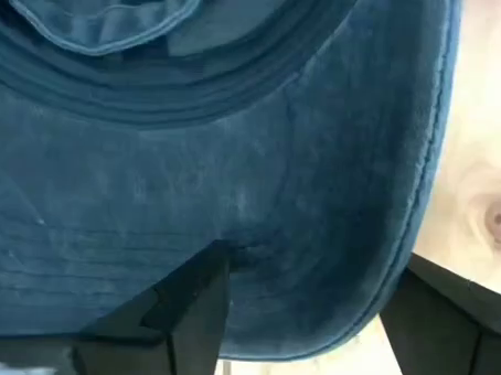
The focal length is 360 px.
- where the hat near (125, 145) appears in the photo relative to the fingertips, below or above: above
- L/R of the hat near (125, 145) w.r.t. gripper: left
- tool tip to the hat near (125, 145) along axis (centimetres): 1.4
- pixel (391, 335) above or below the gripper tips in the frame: below
